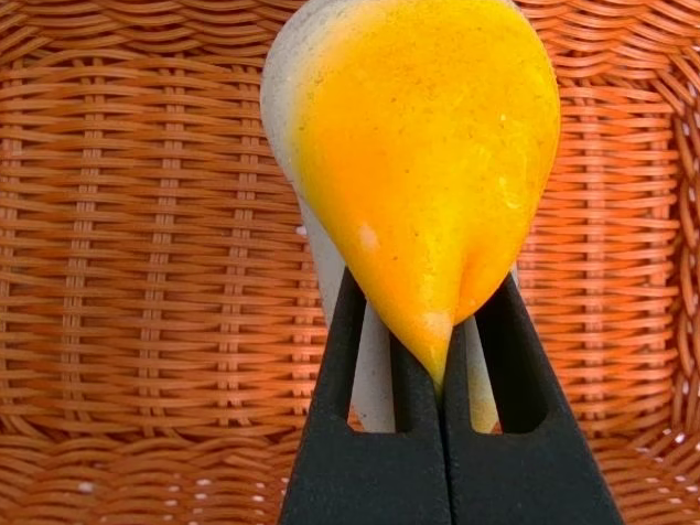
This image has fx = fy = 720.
1. camera to the small bun @ [422, 146] distance pls
Report lengths in cm. A rough figure will do.
9
2. Guess how far the surface at [0, 429] is from the lens. Report lengths in cm. A rough figure will do.
22
3. in the picture how much farther away the surface at [593, 327] is than the surface at [548, 116]
Report lengths in cm. A rough figure will do.
14
